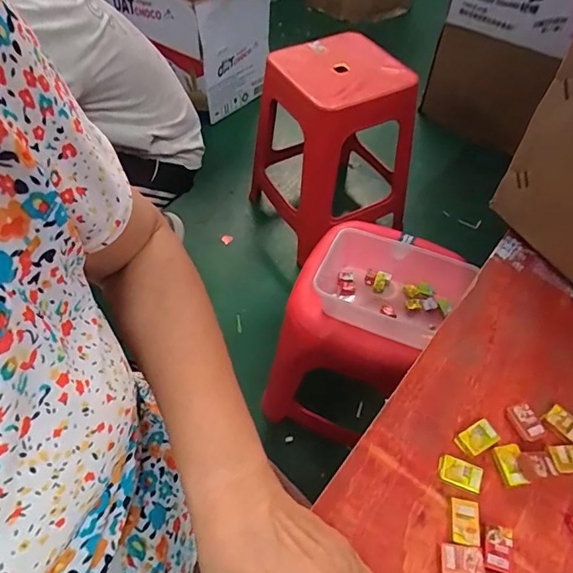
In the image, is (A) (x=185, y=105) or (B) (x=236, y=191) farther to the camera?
(B) (x=236, y=191)

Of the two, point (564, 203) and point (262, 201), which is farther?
point (262, 201)

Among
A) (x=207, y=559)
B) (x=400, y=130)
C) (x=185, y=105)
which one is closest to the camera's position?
(x=207, y=559)

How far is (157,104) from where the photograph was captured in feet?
2.99

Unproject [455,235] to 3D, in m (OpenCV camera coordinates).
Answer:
(0.517, -0.155, 1.381)

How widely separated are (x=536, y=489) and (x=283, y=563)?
18.0cm

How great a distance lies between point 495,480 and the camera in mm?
302

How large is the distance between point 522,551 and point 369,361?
1.406 feet

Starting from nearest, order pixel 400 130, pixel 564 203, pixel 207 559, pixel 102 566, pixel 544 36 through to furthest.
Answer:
pixel 207 559 < pixel 102 566 < pixel 564 203 < pixel 400 130 < pixel 544 36

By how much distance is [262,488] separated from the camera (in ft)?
0.81

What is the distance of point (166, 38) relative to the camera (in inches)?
52.80

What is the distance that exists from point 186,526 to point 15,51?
1.052ft

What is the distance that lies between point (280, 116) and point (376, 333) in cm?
62.1

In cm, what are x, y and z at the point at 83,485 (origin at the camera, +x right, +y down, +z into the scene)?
(-10.3, 10.1, 23.0)

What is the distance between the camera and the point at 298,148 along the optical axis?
1.18 m

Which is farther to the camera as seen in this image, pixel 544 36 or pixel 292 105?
pixel 544 36

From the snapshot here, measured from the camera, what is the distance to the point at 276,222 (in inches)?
51.66

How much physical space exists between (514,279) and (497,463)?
0.17 metres

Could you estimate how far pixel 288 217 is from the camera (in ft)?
3.98

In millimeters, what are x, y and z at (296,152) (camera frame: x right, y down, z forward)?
(27, -356, 1197)

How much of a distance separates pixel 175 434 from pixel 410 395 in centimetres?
17.3

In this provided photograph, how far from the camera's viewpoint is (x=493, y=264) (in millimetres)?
412

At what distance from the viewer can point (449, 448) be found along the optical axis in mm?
314
